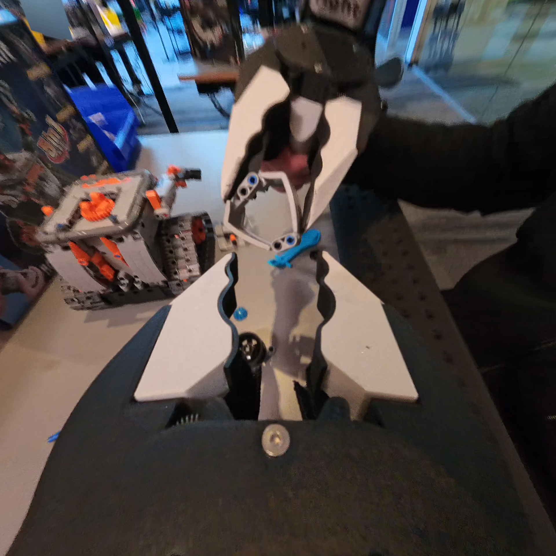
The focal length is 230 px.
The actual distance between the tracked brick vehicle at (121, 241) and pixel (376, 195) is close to 0.3 m.
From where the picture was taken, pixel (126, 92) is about 2.7 m away.
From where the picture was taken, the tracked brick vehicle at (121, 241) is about 0.2 m away.
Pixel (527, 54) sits 2.8 m from the camera.
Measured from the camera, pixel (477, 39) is 2.9 m away.
